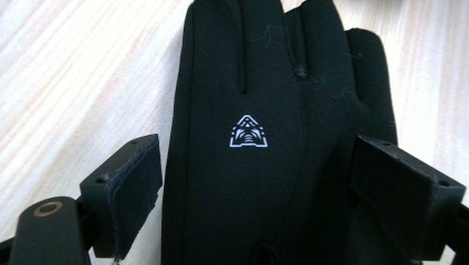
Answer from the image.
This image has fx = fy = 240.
Find the distance between the small white emblem and the camera. Answer in centimeters. -> 10 cm
Does a 3 cm opening suffice to grasp the small white emblem across its width? Return a boolean. -> True
How far back from the lens is the black fabric glove (centimeters)? -> 11 cm
